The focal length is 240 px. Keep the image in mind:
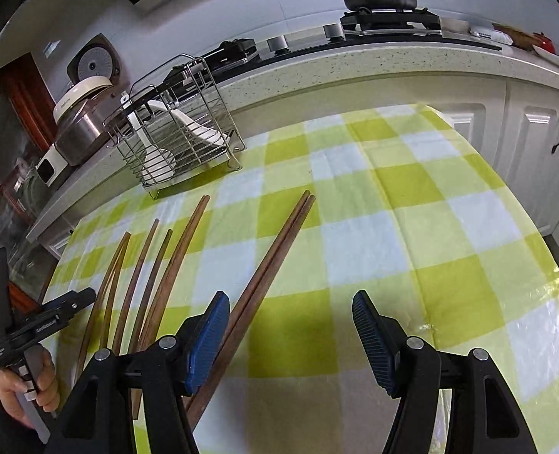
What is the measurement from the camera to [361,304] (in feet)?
0.329

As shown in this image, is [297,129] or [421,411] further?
[297,129]

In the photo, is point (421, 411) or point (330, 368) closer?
point (421, 411)

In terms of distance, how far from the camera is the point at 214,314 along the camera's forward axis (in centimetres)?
9.6

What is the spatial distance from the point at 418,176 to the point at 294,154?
14.8 cm

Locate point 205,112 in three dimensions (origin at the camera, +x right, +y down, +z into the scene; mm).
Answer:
(-105, -162, 297)

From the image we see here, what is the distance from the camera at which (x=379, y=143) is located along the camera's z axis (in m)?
0.245

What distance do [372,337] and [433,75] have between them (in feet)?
1.225

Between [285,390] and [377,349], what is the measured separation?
74 mm

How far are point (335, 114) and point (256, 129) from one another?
0.124 metres

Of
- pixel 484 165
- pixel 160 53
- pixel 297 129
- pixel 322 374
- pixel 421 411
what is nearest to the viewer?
pixel 421 411

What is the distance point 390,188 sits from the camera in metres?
0.194

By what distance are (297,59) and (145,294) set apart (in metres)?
0.346

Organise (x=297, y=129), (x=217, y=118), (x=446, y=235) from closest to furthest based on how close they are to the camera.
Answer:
(x=446, y=235)
(x=217, y=118)
(x=297, y=129)

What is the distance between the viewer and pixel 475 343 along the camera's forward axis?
0.092 meters

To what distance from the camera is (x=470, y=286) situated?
11.5cm

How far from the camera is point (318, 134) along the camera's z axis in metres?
0.297

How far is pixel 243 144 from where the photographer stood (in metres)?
0.331

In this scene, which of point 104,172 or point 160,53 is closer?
point 104,172

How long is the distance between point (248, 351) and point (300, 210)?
0.125 metres

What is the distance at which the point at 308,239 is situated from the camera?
18.7 cm

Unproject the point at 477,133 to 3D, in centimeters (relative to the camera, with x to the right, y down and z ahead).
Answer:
(37.8, -18.8, 31.4)

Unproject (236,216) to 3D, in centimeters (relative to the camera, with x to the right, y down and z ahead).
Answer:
(-4.3, -1.0, 23.7)
